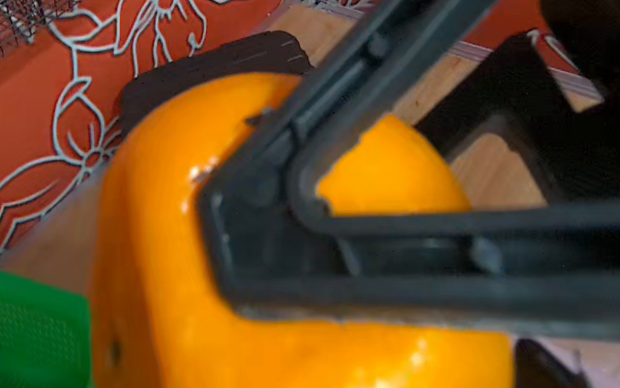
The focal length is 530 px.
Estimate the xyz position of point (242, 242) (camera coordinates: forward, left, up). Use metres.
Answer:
(0.065, 0.008, -0.005)

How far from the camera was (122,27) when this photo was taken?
0.633 m

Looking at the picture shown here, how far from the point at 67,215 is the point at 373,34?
2.130 feet

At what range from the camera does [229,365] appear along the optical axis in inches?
2.45

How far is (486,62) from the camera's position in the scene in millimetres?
130

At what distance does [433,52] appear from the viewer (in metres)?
0.068

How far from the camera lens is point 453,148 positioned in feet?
0.423

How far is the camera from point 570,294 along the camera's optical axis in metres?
0.057

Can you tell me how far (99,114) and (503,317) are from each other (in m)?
0.681

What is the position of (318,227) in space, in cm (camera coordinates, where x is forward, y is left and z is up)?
(6.3, -0.1, -0.3)

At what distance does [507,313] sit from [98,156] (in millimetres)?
703

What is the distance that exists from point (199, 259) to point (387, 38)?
0.117 ft

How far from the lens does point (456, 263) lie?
2.46 inches

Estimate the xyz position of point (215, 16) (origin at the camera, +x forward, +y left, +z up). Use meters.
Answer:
(0.764, 0.143, 0.252)

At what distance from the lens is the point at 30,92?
22.43 inches

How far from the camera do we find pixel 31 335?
49.4 cm

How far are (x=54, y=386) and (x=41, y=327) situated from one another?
2.47 inches
